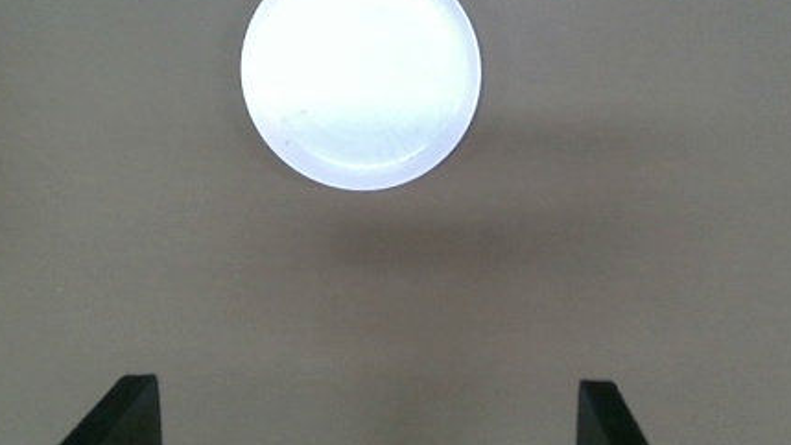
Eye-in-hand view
am I lined up on the white plate seen at 360,72 to within 1.7in
Answer:
no
